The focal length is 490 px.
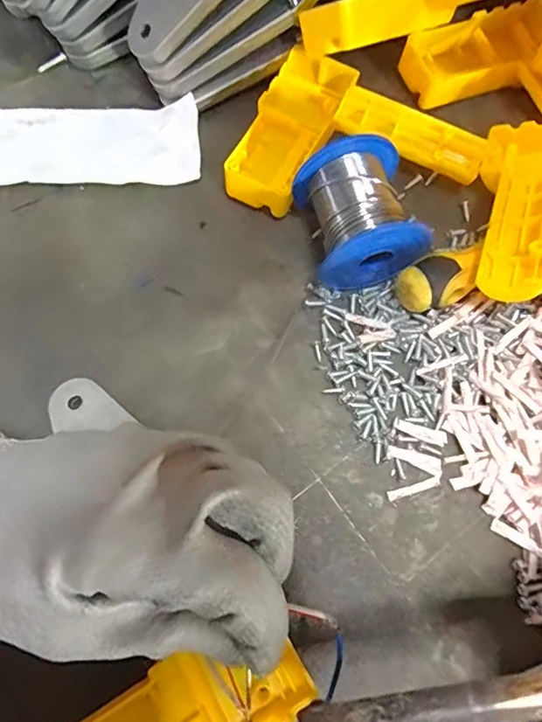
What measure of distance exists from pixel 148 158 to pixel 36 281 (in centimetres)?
10.8

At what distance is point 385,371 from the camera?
0.937 feet

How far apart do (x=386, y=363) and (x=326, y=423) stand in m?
0.051

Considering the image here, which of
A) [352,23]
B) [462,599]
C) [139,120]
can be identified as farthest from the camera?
[139,120]

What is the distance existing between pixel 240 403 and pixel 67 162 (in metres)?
0.200

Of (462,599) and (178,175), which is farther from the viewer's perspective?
(178,175)

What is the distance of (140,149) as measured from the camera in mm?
325

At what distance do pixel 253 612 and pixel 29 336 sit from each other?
222mm

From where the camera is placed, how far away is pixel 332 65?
32.9cm

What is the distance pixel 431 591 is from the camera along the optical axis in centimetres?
25.4

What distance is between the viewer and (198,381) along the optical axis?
0.286m

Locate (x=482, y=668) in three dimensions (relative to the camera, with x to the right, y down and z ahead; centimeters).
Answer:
(10.3, 15.0, 24.0)

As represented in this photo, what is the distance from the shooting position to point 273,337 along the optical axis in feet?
0.972

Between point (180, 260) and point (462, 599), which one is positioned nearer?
point (462, 599)

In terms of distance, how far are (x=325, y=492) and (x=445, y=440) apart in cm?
7.3

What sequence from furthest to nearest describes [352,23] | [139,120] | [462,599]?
1. [139,120]
2. [352,23]
3. [462,599]

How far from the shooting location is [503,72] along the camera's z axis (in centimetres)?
34.1

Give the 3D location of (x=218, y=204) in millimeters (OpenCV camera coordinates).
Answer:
(-34, -101, 318)

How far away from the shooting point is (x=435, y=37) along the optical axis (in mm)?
344

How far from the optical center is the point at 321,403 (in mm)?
281

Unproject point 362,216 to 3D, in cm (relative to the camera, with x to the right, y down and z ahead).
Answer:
(4.8, -7.6, 25.9)

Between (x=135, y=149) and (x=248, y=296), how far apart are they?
0.127 m

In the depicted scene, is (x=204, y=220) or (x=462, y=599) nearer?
(x=462, y=599)
